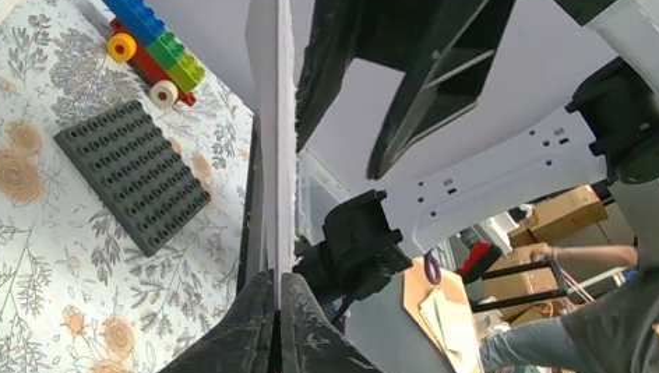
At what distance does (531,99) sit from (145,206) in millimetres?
608

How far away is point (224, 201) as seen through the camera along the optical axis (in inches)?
25.79

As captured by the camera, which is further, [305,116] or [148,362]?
[148,362]

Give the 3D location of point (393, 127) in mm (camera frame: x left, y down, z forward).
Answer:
(-21, -20, 206)

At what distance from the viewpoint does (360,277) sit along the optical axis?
1.942ft

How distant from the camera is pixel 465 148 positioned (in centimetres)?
95.0

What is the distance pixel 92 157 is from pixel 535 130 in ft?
1.28

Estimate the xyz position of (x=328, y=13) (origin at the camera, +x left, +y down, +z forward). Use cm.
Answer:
(0.1, -6.2, 21.9)

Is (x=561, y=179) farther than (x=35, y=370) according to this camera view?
Yes

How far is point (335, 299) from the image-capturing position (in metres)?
0.64

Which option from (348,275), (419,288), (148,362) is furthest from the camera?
(419,288)

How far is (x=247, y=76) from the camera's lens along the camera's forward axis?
84.3 centimetres

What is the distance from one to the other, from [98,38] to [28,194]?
0.24 meters

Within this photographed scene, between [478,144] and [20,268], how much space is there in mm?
717

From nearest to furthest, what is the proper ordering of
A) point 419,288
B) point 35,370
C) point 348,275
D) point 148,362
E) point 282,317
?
point 282,317, point 35,370, point 148,362, point 348,275, point 419,288

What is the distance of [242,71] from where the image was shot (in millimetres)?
839

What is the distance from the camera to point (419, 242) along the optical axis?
1.922 feet

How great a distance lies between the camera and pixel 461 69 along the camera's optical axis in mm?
237

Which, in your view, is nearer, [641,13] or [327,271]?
[641,13]

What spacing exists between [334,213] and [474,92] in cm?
35.9

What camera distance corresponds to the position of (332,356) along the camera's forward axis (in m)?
0.09

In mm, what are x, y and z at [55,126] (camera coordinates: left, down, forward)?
(231, -51, 491)

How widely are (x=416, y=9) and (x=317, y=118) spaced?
63 millimetres
